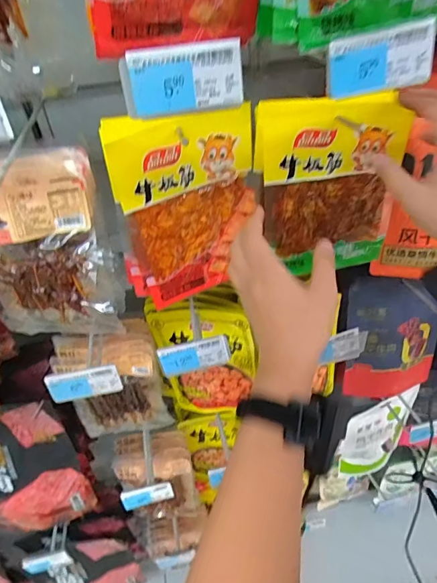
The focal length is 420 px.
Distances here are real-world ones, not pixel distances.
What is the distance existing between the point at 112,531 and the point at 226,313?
599mm

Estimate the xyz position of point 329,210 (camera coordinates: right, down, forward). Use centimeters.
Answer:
(12.9, -9.4, 48.2)

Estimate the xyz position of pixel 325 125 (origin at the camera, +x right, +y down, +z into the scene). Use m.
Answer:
(0.110, -0.170, 0.428)

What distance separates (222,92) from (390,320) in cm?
55.0

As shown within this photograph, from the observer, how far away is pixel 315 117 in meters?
0.43

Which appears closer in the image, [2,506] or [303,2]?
[303,2]

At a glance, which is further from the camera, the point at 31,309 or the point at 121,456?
the point at 121,456

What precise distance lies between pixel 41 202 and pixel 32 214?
0.01 m

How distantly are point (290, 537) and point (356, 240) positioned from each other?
35.5cm

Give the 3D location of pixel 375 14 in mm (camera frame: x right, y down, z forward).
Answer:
(135, -239, 359)

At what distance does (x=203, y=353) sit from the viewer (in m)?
0.50

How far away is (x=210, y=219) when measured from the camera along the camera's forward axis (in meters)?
0.48

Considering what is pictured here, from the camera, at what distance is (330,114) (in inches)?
16.62

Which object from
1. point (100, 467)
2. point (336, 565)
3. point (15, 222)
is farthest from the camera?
point (100, 467)

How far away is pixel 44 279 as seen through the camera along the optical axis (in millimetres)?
432

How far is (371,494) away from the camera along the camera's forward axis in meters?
1.19

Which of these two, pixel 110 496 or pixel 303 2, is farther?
pixel 110 496

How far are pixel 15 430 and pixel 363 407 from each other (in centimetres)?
65.0

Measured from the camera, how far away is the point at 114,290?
0.53m

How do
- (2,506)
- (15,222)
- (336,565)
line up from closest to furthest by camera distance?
(15,222) < (2,506) < (336,565)

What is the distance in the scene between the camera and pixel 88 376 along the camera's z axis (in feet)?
1.57

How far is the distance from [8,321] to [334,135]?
1.419ft

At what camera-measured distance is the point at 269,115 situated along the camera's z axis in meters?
0.42
